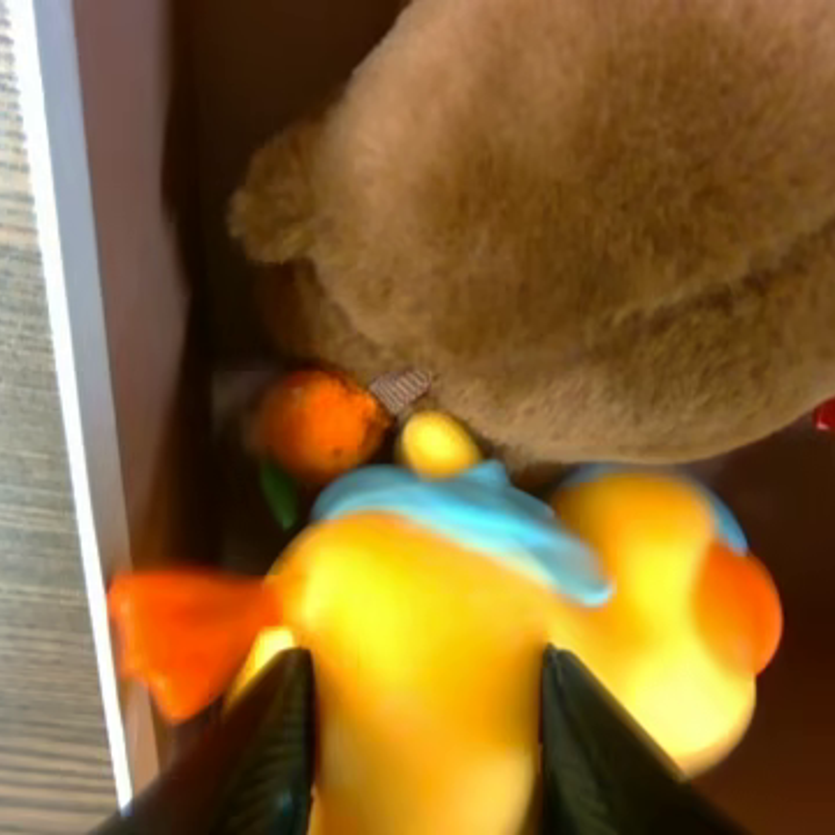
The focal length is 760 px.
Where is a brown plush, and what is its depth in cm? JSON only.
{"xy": [613, 212], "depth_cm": 10.1}
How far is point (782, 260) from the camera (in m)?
0.10
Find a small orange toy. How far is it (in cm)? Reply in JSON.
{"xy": [325, 420], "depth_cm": 13.2}
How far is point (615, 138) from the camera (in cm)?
9.7
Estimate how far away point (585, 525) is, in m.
0.12
